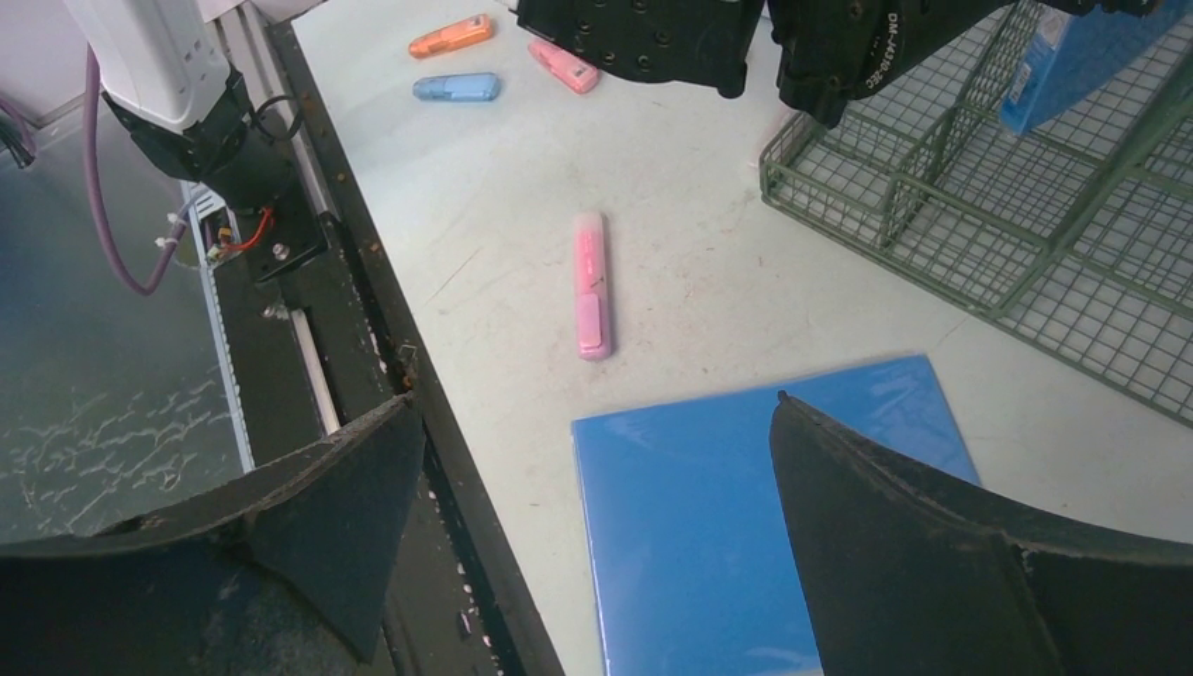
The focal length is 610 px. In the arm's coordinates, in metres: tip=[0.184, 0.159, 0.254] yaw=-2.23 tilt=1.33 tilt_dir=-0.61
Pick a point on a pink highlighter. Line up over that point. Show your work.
Pink highlighter: pixel (594, 338)
Where the gripper would land: (684, 531)
Gap right in the image ~ -0.054 m
Gap up in the image ~ 0.128 m
Image right, in the arm's axes = (cos(yaw), sin(yaw)) = (cos(-2.23), sin(-2.23)) = (-0.612, -0.790)
Image up, in the arm's axes = (-sin(yaw), cos(yaw)) = (0.790, -0.612)
Move = gap right * image right + gap up * image up = -0.054 * (-0.612, -0.790) + 0.128 * (0.790, -0.612) = (0.134, -0.036) m
New position = tip + move = (0.184, 0.159) + (0.134, -0.036) = (0.318, 0.123) m
Distance to move = sqrt(0.134**2 + (-0.036)**2) = 0.139 m
Already lined up (within 0.02 m)? 0.139 >= 0.02, so no
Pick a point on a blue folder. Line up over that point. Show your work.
Blue folder: pixel (694, 564)
Where the gripper would land: (684, 531)
Gap right in the image ~ 0.004 m
Gap up in the image ~ -0.018 m
Image right, in the arm's axes = (cos(yaw), sin(yaw)) = (cos(-2.23), sin(-2.23)) = (-0.612, -0.790)
Image up, in the arm's axes = (-sin(yaw), cos(yaw)) = (0.790, -0.612)
Move = gap right * image right + gap up * image up = 0.004 * (-0.612, -0.790) + (-0.018) * (0.790, -0.612) = (-0.017, 0.008) m
New position = tip + move = (0.184, 0.159) + (-0.017, 0.008) = (0.167, 0.167) m
Distance to move = sqrt((-0.017)**2 + 0.008**2) = 0.019 m
Already lined up (within 0.02 m)? 0.019 < 0.02, so yes
